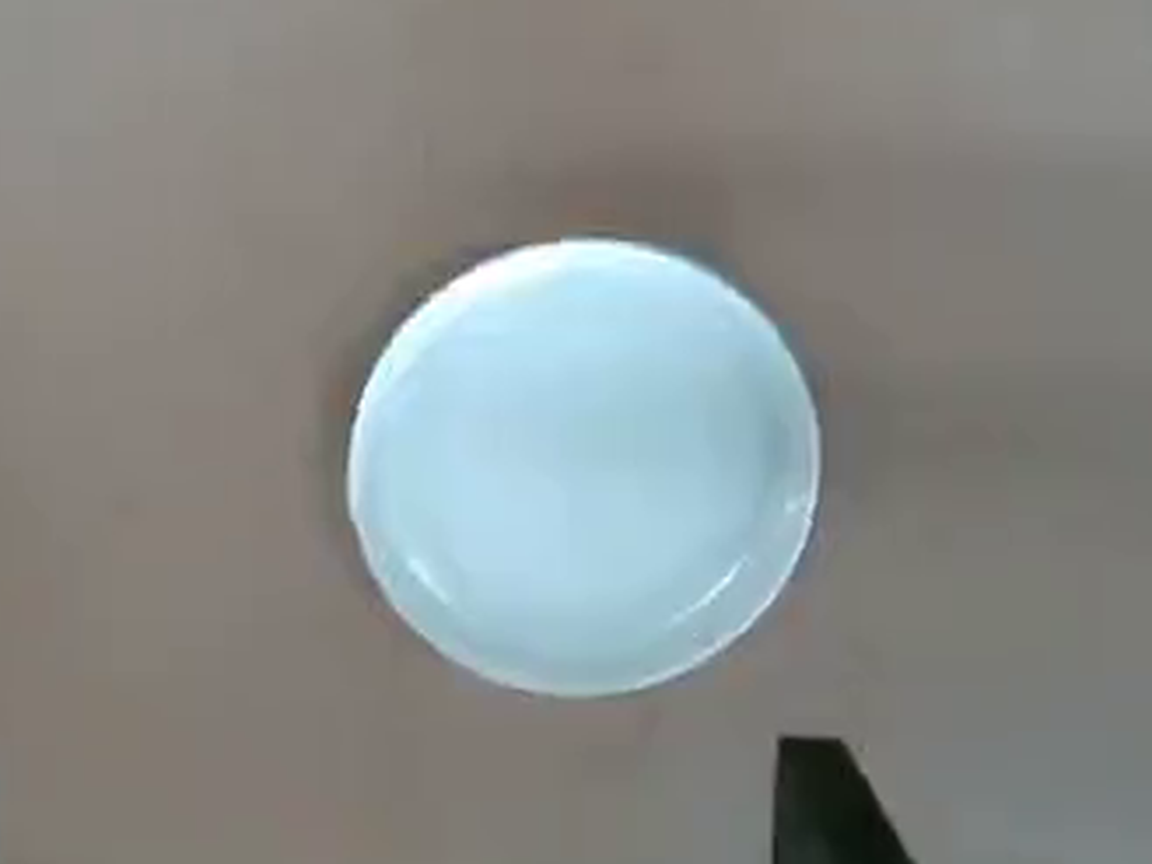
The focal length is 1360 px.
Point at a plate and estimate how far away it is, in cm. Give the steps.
Position in the image: (583, 452)
Edge pixels: (348, 468), (821, 468)
Apparent size = 821 - 348 = 473 px
Physical size ~ 18.6 cm
Depth = focal length * physical size / apparent size = 1360 * 18.6 / 473 = 53.5 cm
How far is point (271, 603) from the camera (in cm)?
56.2
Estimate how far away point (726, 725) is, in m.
0.57
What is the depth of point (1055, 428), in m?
0.55
